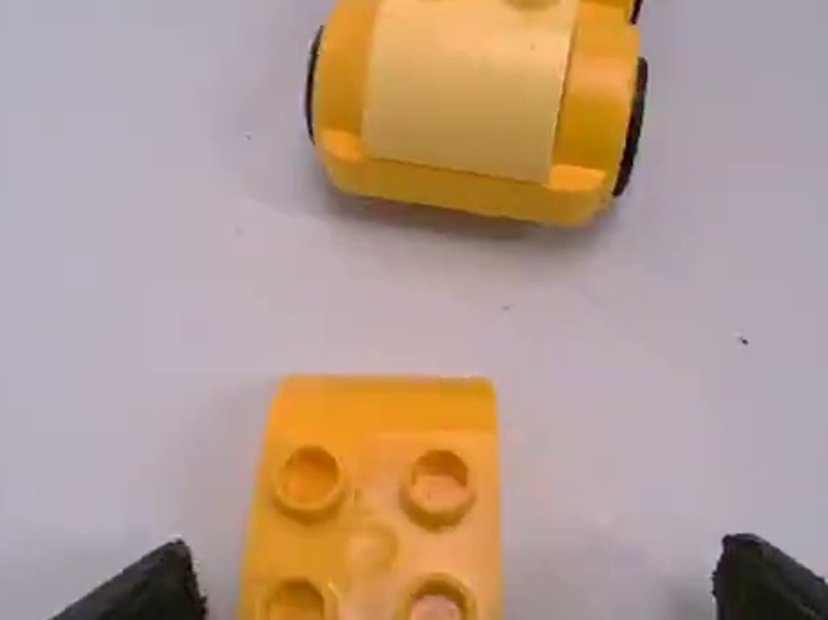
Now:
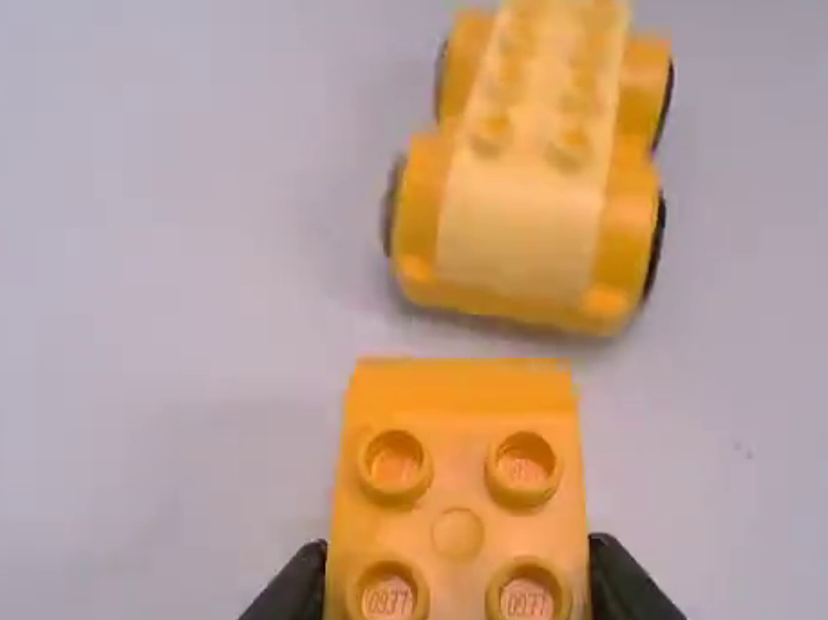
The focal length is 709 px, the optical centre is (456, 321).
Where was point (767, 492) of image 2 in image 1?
[771, 410]
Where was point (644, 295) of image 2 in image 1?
[621, 179]
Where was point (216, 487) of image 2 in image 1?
[94, 415]
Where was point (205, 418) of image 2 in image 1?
[84, 335]
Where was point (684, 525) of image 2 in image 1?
[673, 449]
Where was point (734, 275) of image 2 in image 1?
[724, 170]
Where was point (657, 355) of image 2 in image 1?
[636, 256]
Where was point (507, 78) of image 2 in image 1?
out of view
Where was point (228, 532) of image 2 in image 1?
[107, 469]
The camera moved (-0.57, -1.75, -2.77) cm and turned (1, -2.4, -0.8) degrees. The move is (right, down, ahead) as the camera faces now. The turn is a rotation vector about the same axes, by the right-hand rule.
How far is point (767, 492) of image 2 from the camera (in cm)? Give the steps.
Match in image 1: (771, 410)
Lens distortion: small
Corrected for the turn = (771, 410) rotated by (-1, 2.4, 0.8) degrees = (807, 429)
Shift in y = 429 - 492 = -63 px
Pixels from centre = 429 - 321 = 108 px
Depth = (focal length * move down - pixels from centre * move ahead) / shift = (709 * (-1.75) - 108 * (-2.77)) / (-63) = (-1240.75 - (-299.16)) / (-63) = -941.59 / (-63) = 14.9 cm
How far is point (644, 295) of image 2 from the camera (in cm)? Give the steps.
Match in image 1: (621, 179)
Lens distortion: small
Corrected for the turn = (621, 179) rotated by (-1, 2.4, 0.8) degrees = (654, 193)
Shift in y = 193 - 295 = -102 px
Pixels from centre = 193 - 321 = -128 px
Depth = (focal length * move down - pixels from centre * move ahead) / shift = (709 * (-1.75) - (-128) * (-2.77)) / (-102) = (-1240.75 - 354.56) / (-102) = -1595.31 / (-102) = 15.6 cm
